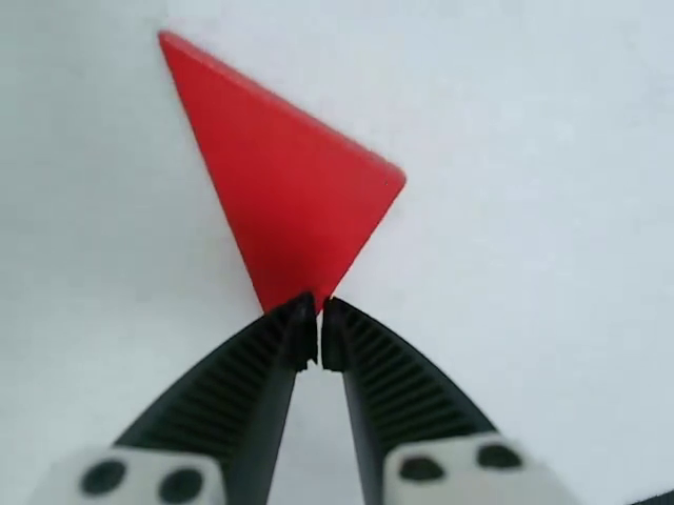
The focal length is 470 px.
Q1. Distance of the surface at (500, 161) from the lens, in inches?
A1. 5.3

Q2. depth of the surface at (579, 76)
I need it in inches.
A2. 4.9

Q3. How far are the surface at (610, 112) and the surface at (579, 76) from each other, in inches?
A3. 0.5

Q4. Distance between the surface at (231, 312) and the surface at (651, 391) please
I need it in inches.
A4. 6.0

